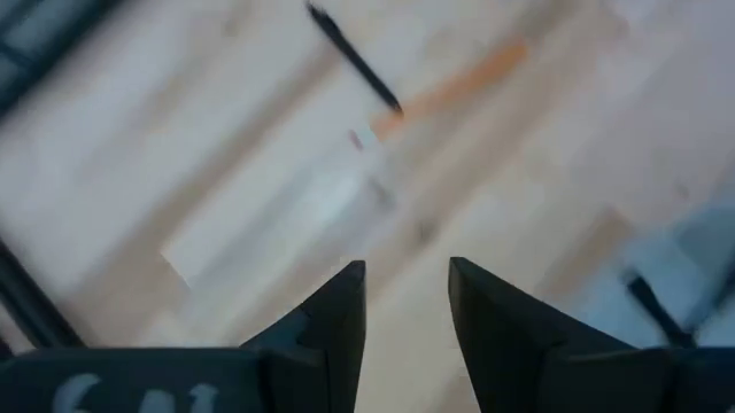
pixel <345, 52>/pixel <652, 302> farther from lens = Pixel <345, 52>.
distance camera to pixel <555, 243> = 308 mm.
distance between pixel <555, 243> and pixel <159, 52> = 419 mm.
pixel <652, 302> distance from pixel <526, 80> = 210 mm.
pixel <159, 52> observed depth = 374 mm.
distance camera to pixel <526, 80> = 329 mm.
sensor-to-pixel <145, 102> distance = 368 mm.
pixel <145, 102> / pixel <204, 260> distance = 173 mm.
